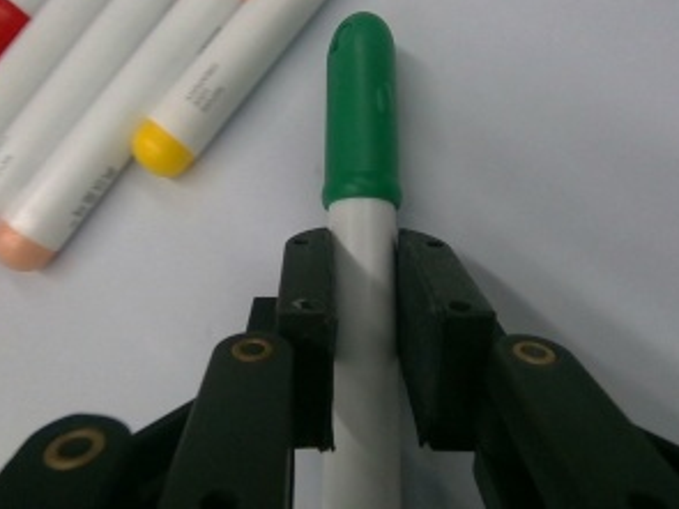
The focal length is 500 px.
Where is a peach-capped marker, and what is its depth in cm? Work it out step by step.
Pixel: (132, 14)
Edge pixels: (46, 78), (85, 108)
Span in the image = sqrt((85 - 46)^2 + (108 - 78)^2) = 49 px
Actual span: about 1.3 cm
Distance from the camera = focal length * actual span / span in the image = 500 * 1.3 / 49 = 13.3 cm
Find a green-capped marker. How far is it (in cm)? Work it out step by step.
Pixel: (362, 100)
Edge pixels: (327, 109), (394, 109)
Span in the image = 394 - 327 = 67 px
Actual span: about 1.3 cm
Distance from the camera = focal length * actual span / span in the image = 500 * 1.3 / 67 = 9.7 cm
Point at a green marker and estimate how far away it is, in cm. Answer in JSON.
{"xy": [362, 192], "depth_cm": 9.2}
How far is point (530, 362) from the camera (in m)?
0.066
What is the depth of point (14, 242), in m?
0.118
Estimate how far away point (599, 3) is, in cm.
12.2
